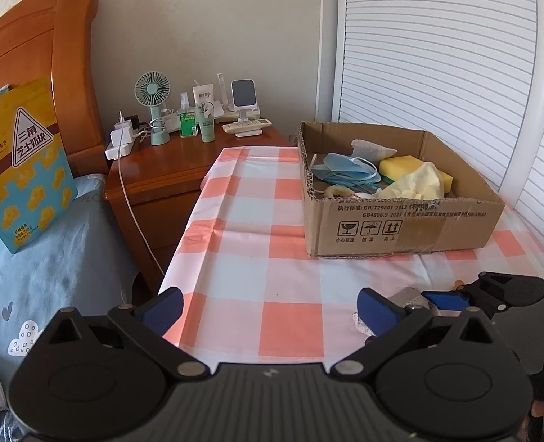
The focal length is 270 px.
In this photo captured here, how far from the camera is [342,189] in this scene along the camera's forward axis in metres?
0.333

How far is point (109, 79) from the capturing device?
0.667m

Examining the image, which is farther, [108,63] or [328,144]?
[108,63]

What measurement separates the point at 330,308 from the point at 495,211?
0.232 metres

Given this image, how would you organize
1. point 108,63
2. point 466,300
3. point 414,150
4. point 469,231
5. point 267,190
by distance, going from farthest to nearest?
point 108,63 > point 414,150 > point 267,190 > point 469,231 > point 466,300

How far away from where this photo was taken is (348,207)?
0.239 meters

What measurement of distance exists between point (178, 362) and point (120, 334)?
2.9 centimetres

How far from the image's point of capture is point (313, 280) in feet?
0.866

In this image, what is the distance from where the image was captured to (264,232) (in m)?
0.318

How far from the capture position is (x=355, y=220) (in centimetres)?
25.0

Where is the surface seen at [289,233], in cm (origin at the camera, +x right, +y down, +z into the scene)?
(2.1, 1.5, 31.7)

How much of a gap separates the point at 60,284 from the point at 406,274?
0.514 meters

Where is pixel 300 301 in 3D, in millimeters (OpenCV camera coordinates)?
(27, 75, 245)

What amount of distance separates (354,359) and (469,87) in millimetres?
669

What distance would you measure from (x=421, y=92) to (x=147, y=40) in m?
0.831

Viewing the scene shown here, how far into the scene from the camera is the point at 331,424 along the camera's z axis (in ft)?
0.126

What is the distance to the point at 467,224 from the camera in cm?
25.0

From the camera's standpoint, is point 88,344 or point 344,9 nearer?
point 88,344

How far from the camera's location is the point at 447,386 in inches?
1.69

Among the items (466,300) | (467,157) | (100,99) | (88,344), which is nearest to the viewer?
(88,344)

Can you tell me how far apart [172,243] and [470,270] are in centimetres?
62.9

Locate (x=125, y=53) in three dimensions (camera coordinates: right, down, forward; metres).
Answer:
(-0.467, -0.539, 0.641)

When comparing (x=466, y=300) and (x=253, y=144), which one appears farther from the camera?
(x=253, y=144)
